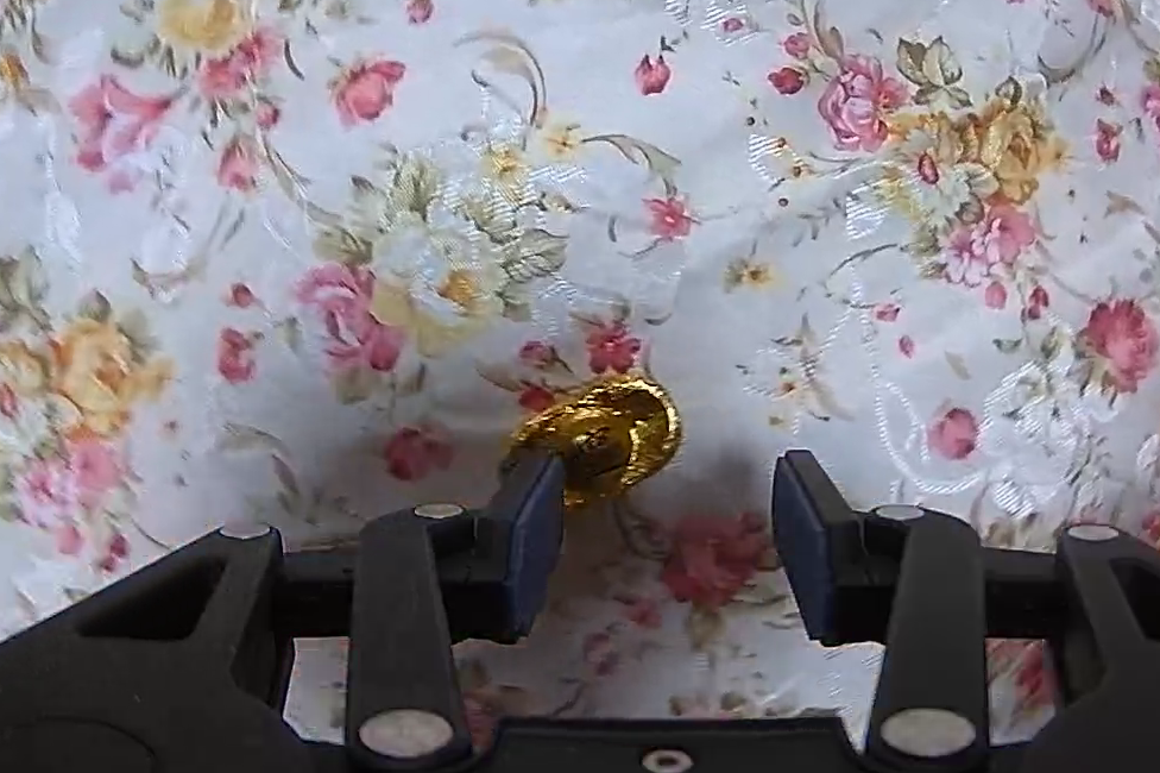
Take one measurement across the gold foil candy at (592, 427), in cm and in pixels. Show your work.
True span ≈ 2.4 cm
Endpoints: (572, 393), (629, 488)
Span in the image = √((629 − 572)² + (488 − 393)²) = 111 px
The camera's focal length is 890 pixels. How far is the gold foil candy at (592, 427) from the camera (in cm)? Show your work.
Depth = focal length × true span ÷ span in the image = 890 × 2.4 ÷ 111 = 19.2 cm
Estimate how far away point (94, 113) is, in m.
0.17
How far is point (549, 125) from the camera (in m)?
0.20
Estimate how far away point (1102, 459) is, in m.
0.22
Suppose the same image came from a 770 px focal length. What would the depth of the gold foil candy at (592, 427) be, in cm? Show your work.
Depth = focal length × true span ÷ span in the image = 770 × 2.4 ÷ 111 = 16.6 cm
